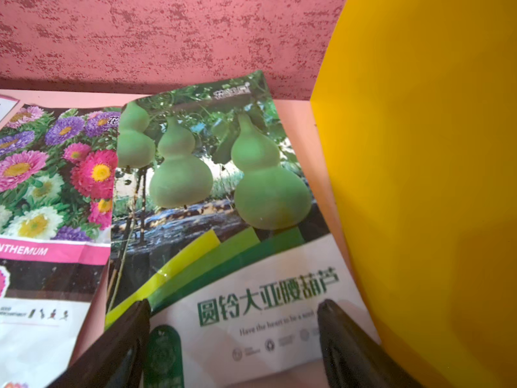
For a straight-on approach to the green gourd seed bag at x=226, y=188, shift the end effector 0.3 cm left and 3.1 cm up.
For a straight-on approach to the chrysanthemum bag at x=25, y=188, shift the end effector 12.8 cm left and 2.9 cm up.
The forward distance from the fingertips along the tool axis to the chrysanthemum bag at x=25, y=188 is 5.7 cm.
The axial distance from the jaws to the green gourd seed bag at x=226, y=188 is 5.4 cm.
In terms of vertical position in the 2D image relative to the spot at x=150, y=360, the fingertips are further up.
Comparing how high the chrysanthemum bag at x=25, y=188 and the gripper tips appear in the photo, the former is higher.
